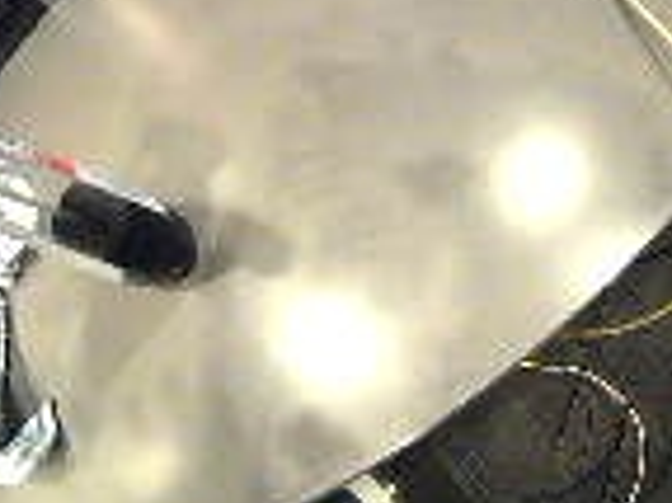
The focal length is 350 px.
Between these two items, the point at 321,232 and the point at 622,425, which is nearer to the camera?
the point at 321,232

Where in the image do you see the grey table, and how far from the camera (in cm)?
(420, 96), 19.5 cm

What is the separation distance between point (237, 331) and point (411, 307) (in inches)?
3.77

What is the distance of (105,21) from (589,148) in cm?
56.6

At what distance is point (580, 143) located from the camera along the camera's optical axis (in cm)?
15.8

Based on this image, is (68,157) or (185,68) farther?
(68,157)

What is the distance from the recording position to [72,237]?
141mm

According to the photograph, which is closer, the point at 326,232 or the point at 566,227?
the point at 566,227

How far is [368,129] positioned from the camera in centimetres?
19.9

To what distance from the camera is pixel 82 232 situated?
143mm

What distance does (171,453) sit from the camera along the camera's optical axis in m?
0.183

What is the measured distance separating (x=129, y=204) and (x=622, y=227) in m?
0.243

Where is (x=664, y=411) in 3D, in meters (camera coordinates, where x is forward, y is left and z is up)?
(0.557, -0.752, -0.349)

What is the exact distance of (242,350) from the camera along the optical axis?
186 mm

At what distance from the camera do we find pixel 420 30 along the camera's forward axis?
209 millimetres

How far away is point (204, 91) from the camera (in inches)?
10.07

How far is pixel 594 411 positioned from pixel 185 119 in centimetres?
89.3

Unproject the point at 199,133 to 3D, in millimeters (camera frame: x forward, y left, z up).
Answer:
(243, 98, 86)
